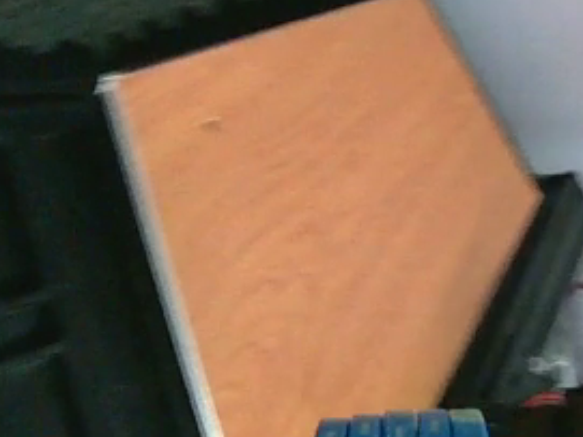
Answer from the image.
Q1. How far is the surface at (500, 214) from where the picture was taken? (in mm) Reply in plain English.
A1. In this image, the depth of the surface at (500, 214) is roughly 696 mm.

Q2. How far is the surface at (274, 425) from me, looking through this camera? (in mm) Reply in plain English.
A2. The distance from the camera to the surface at (274, 425) is 482 mm.

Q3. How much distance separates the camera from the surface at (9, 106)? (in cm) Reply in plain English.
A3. The estimated depth of the surface at (9, 106) from the camera is 39.6 cm.

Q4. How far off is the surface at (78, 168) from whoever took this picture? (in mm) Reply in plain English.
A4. The distance from the camera to the surface at (78, 168) is 419 mm.

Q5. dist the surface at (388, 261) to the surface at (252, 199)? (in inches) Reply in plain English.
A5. The surface at (252, 199) lies at a distance from the surface at (388, 261) of about 4.8 in.

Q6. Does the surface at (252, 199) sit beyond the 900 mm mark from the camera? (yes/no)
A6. no

